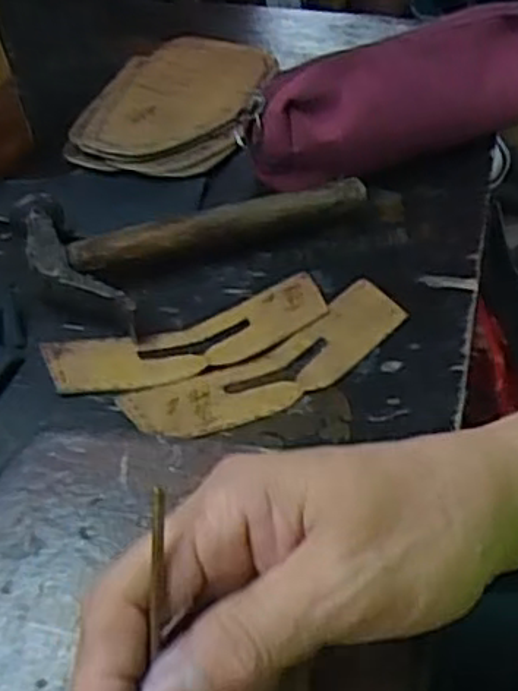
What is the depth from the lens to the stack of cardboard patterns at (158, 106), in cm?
59.3
